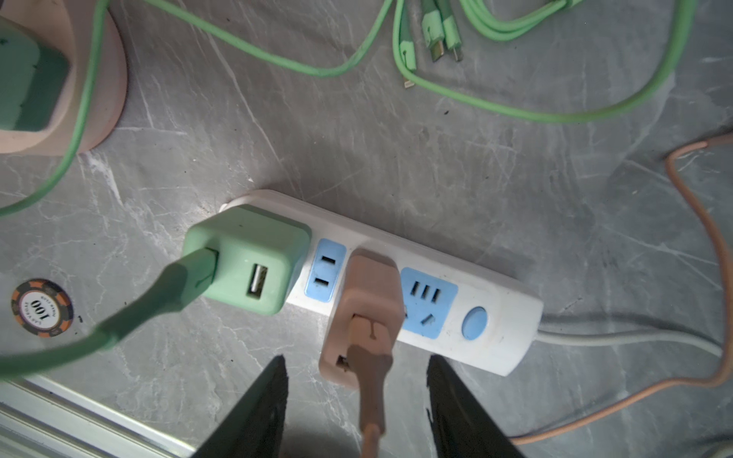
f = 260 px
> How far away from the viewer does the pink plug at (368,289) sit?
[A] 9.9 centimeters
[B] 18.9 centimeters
[A]
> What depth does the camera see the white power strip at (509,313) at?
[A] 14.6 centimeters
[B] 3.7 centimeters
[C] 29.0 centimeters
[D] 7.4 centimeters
[A]
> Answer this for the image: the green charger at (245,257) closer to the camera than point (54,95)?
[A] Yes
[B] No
[A]
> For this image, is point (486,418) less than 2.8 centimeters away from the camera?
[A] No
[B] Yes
[A]
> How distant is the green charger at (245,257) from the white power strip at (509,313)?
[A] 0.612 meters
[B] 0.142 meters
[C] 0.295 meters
[B]
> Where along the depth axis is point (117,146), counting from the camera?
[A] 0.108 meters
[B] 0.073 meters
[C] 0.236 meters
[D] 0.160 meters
[D]
